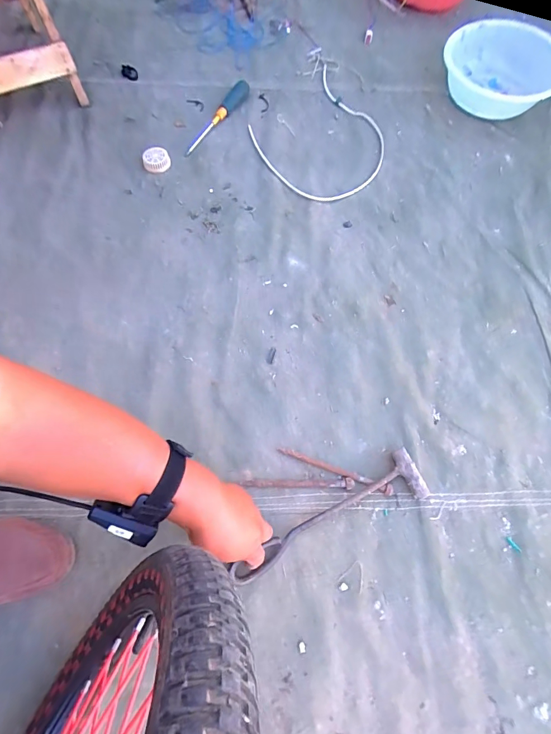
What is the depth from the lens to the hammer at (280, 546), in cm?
52.8
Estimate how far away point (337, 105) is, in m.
0.776
